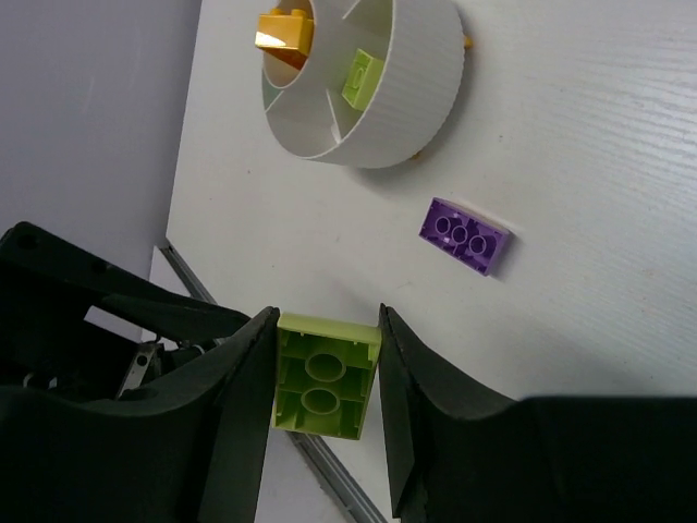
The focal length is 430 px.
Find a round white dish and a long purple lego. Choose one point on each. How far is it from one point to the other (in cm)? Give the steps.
Round white dish: at (419, 104), depth ≈ 28.2 cm
Long purple lego: at (465, 235), depth ≈ 30.7 cm
Difference in the image plane ≈ 9.3 cm
Depth difference = 30.7 - 28.2 = 2.5 cm
Distance = √(difference in the image plane² + depth difference²) = √(9.3² + 2.5²) = 9.6 cm
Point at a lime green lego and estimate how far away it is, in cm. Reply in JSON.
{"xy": [323, 376], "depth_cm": 14.0}
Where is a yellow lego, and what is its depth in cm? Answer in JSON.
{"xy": [285, 31], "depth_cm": 25.4}
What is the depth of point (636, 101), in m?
0.236
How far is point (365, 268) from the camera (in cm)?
40.2
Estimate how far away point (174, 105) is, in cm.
73.6
